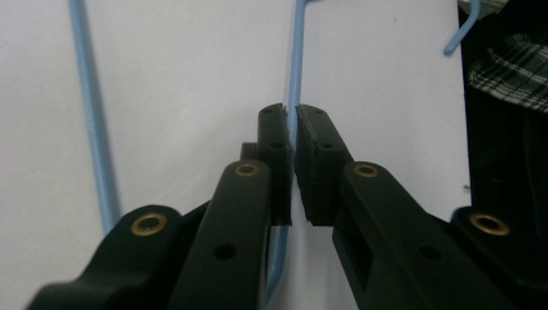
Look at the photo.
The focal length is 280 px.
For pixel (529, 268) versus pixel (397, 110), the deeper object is pixel (397, 110).
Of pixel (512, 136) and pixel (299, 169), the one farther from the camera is pixel (512, 136).
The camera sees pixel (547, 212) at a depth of 186 mm.
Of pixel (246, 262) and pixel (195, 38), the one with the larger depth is pixel (195, 38).
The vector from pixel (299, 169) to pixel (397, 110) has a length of 64 mm.
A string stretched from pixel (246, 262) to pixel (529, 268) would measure 47 mm.
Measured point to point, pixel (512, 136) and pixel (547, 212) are 56 mm apart.
